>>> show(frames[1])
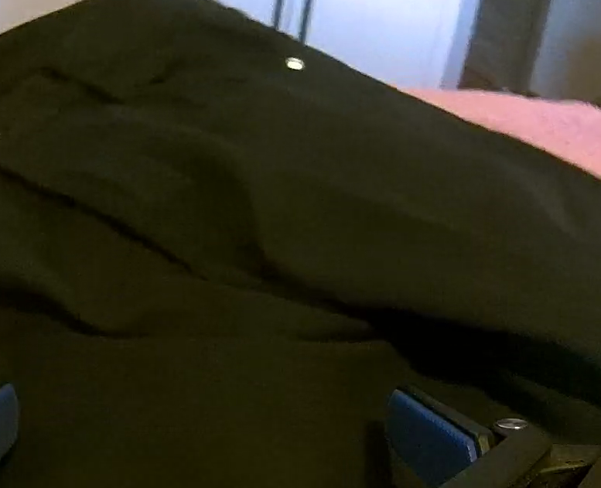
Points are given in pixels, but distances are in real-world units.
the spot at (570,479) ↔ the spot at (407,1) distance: 1.3 m
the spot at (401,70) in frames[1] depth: 1.3 m
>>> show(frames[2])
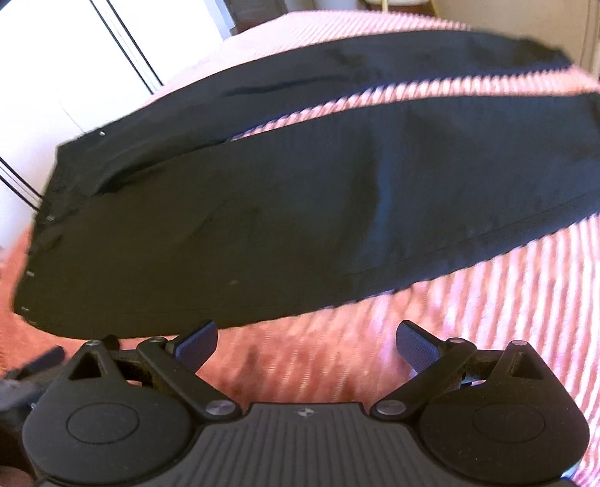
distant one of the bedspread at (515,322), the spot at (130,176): the spot at (130,176)
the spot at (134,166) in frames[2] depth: 0.3 m
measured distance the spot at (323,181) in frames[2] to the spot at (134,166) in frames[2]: 0.2 m
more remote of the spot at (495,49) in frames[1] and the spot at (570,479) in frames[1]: the spot at (495,49) in frames[1]
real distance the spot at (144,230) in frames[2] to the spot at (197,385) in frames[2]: 0.2 m
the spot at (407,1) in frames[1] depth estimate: 1.2 m
